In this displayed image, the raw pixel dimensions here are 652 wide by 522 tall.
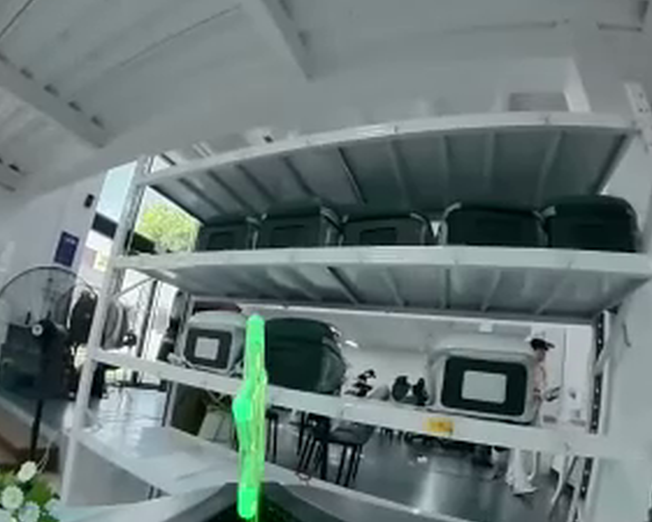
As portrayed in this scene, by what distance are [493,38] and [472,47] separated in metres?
0.126

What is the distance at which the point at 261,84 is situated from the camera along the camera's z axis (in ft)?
7.260

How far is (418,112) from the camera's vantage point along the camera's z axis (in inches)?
84.71

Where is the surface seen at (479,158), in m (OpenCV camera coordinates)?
(0.544, -0.362, 1.233)

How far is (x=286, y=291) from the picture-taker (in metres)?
1.570

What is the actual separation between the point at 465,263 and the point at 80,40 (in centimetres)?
259.4

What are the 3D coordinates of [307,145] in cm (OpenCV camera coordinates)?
(-5.6, -40.6, 121.7)

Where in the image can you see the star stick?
(247, 421)

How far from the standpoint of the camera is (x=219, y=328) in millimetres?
1257

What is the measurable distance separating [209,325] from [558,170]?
4.644ft

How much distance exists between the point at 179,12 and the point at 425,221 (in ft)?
5.996

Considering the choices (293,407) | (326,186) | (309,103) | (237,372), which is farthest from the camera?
(309,103)

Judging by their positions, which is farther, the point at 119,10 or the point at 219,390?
the point at 119,10

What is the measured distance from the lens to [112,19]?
1702 mm

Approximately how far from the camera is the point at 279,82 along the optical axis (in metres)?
2.163

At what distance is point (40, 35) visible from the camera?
1684mm

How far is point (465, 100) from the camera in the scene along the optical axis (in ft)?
6.336
